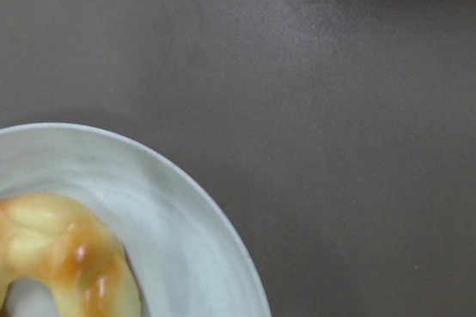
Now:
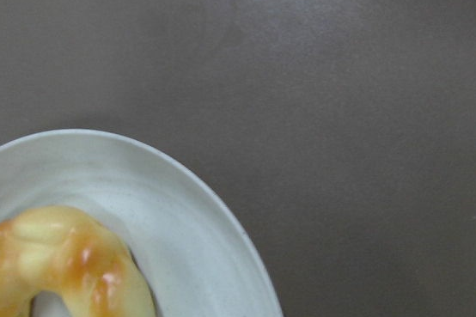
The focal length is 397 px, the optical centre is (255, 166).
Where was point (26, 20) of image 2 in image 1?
[28, 20]
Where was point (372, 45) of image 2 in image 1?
[352, 78]
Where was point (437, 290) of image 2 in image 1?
[390, 315]
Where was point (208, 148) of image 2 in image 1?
[189, 160]
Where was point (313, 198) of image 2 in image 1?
[283, 217]
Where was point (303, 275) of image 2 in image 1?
[267, 288]
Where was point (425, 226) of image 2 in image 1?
[384, 253]
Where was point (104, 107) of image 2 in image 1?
[95, 111]
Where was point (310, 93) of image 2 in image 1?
[290, 117]
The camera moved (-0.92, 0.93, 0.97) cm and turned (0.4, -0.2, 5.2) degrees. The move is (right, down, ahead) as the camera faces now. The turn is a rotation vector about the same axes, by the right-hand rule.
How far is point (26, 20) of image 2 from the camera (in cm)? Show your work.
In image 1: (28, 20)
Lens distortion: small
Corrected for the turn = (28, 20) rotated by (-0.4, 0.2, -5.2) degrees = (18, 44)
Parallax in y = 44 − 20 = 24 px
Pixels from centre = 44 − 166 = -122 px
Depth = (focal length × move down − pixels from centre × move ahead) / parallax = (397 × 0.93 − (-122) × 0.97) / 24 = (369.21 − (-118.34)) / 24 = 487.55 / 24 = 20.3 cm
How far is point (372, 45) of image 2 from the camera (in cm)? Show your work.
In image 1: (352, 78)
Lens distortion: small
Corrected for the turn = (352, 78) rotated by (-0.4, 0.2, -5.2) degrees = (345, 72)
Parallax in x = 345 − 372 = -27 px
Pixels from centre = 345 − 255 = 90 px
Depth = (focal length × move right − pixels from centre × move ahead) / parallax = (397 × (-0.92) − 90 × 0.97) / (-27) = (-365.24 − 87.3) / (-27) = -452.54 / (-27) = 16.8 cm
